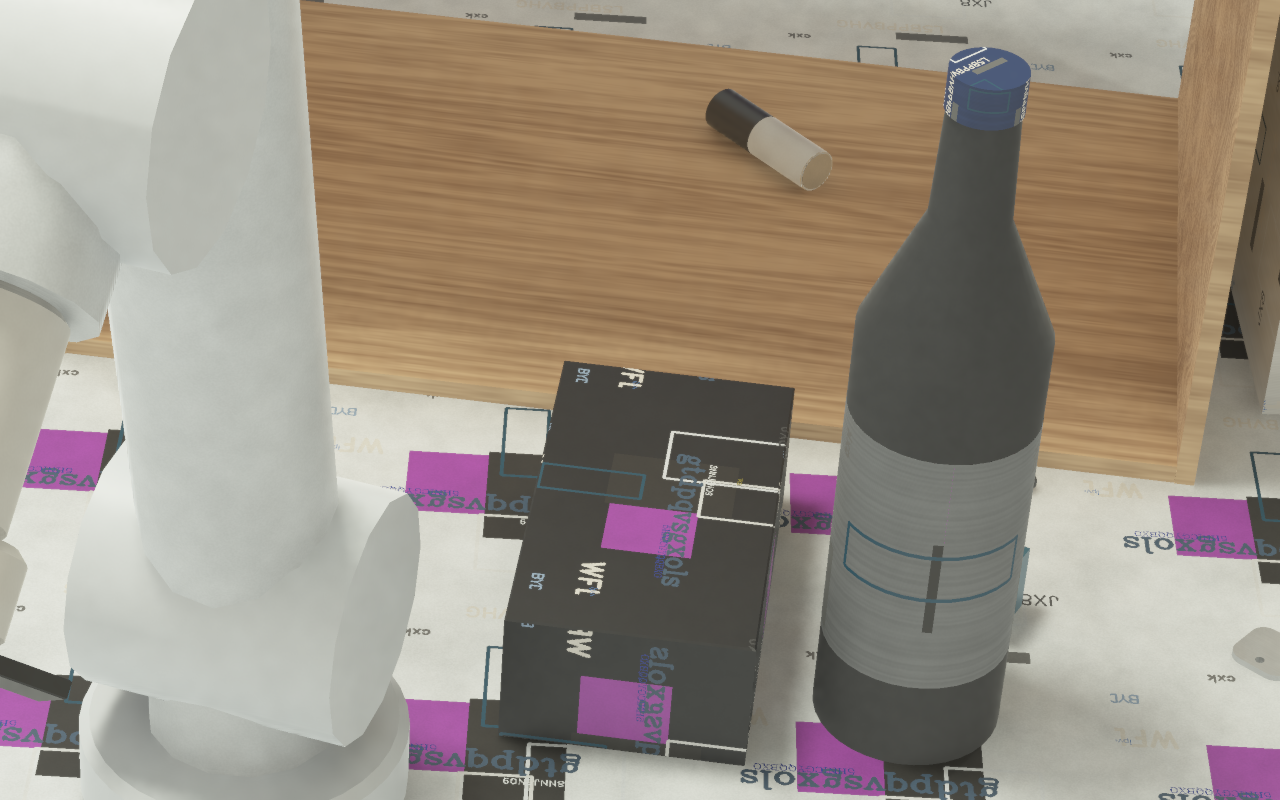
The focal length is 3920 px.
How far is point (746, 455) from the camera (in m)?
1.624
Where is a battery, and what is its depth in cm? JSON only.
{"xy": [769, 139], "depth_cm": 188.8}
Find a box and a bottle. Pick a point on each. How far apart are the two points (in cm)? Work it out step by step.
Box: pixel (647, 564), depth ≈ 156.1 cm
Bottle: pixel (939, 450), depth ≈ 147.3 cm
Difference across the image ≈ 11.9 cm
Depth difference = 156.1 - 147.3 = 8.8 cm
Straight-line distance = √(difference across the image² + depth difference²) = √(11.9² + 8.8²) = 14.8 cm
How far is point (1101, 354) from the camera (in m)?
1.790
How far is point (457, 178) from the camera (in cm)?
187.6
